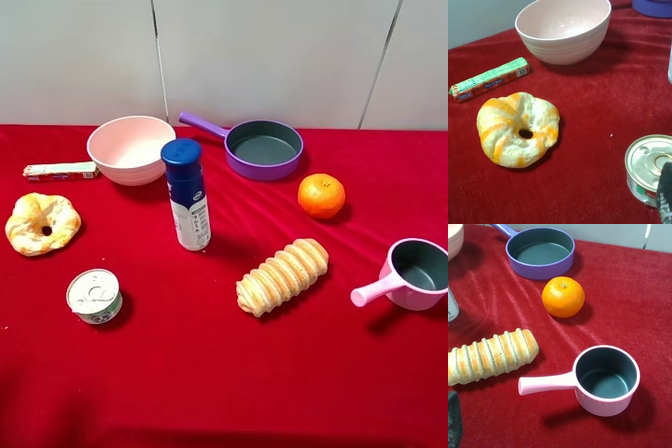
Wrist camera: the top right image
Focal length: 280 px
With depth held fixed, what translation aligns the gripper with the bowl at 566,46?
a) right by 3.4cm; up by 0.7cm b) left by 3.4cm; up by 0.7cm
a
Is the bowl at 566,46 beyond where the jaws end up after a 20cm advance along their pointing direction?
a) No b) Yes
b
